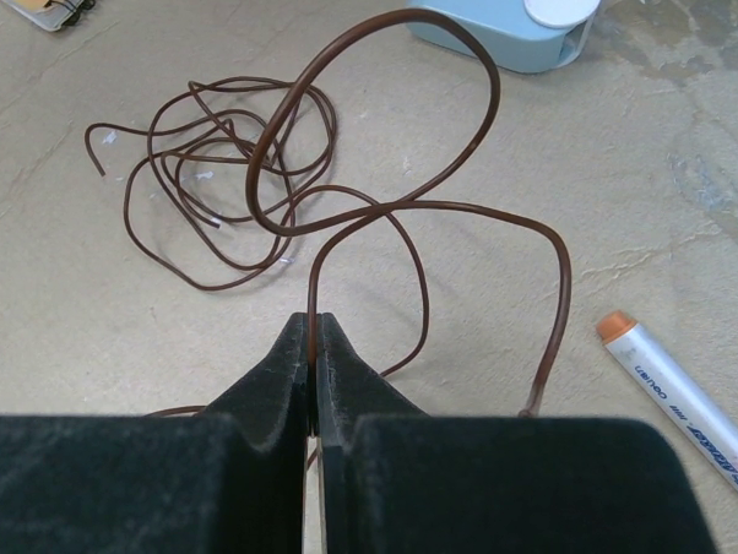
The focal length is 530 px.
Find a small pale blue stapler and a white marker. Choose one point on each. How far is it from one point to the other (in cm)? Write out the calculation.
Small pale blue stapler: at (505, 21), depth ≈ 19.3 cm
White marker: at (707, 425), depth ≈ 16.0 cm
Offset in the image plane ≈ 14.7 cm
Depth offset = 19.3 − 16.0 = 3.3 cm
Total distance = √(offset in the image plane² + depth offset²) = √(14.7² + 3.3²) = 15.1 cm
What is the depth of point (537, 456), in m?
0.033
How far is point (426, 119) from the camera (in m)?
0.216
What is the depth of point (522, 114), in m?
0.208
